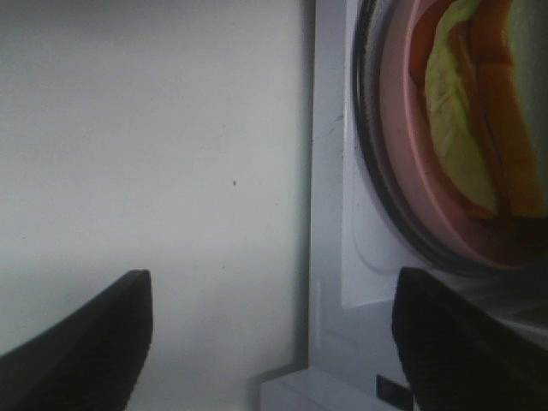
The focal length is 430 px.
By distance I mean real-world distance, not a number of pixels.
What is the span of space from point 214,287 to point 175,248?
33 mm

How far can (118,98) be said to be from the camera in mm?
220

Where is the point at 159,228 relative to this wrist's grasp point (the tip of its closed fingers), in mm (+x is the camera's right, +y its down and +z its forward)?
(-62, -10, 109)

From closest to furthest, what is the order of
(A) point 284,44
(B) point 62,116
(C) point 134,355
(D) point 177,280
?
(C) point 134,355 < (B) point 62,116 < (D) point 177,280 < (A) point 284,44

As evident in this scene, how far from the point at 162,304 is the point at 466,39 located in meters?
0.235

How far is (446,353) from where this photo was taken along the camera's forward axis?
0.092 m

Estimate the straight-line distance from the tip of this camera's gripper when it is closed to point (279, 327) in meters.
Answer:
0.162

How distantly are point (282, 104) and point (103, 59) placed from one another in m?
0.109

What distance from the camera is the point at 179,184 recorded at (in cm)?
23.6

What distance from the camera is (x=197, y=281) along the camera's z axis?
0.241 m

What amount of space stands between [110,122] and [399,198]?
6.45 inches

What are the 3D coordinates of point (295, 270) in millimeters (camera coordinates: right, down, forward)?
(14, 53, 279)

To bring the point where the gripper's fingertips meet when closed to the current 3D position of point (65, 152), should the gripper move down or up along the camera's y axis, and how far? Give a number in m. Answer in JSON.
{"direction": "up", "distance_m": 0.048}

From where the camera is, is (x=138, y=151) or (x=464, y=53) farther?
(x=464, y=53)

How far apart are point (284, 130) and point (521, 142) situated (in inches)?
5.73

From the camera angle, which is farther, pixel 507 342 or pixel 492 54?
pixel 492 54

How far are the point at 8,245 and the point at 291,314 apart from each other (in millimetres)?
165

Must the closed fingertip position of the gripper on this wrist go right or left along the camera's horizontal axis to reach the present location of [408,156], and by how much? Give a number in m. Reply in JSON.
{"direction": "right", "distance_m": 0.071}

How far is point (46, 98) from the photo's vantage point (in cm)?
20.2

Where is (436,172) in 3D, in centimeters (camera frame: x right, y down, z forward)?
(9.8, -1.0, 25.9)

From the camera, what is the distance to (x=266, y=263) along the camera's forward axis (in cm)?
26.7

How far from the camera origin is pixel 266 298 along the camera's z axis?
26.7 centimetres

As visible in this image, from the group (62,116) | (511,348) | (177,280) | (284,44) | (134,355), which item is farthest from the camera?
(284,44)

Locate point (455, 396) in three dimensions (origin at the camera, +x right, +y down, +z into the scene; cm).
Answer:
(3.7, 4.2, 8.8)

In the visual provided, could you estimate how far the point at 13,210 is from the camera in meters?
0.194

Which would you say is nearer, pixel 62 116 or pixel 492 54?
pixel 62 116

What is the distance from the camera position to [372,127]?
0.798 ft
